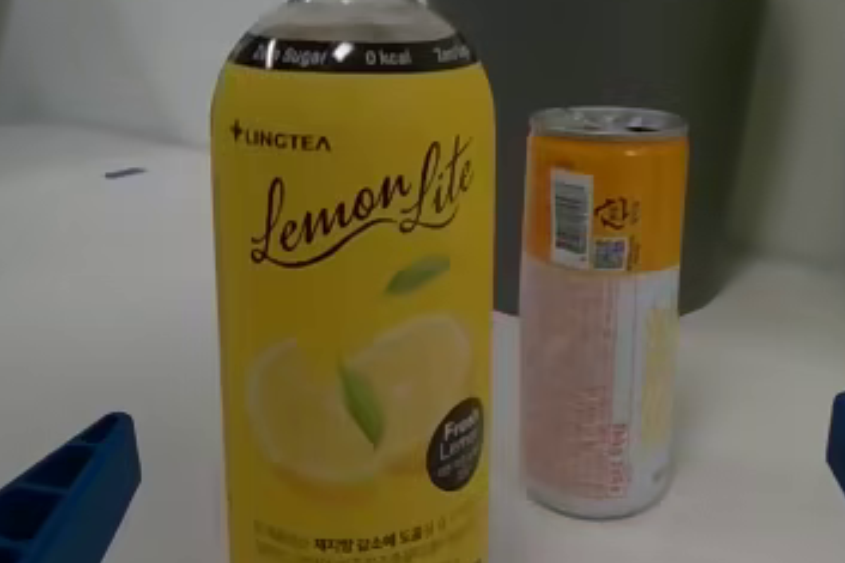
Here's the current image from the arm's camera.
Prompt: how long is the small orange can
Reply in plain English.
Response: Around 0.137 m long.

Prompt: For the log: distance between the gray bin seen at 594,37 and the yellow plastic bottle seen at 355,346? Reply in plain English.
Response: Close to 0.281 m.

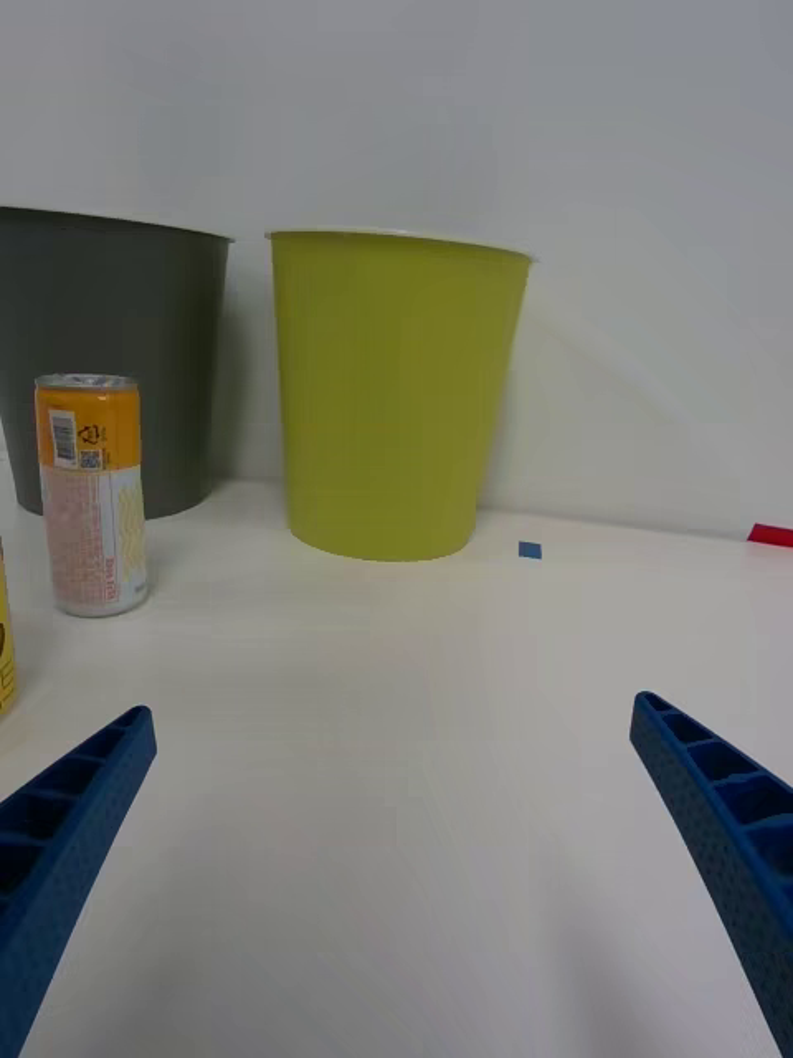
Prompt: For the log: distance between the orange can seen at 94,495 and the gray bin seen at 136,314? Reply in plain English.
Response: Close to 0.190 m.

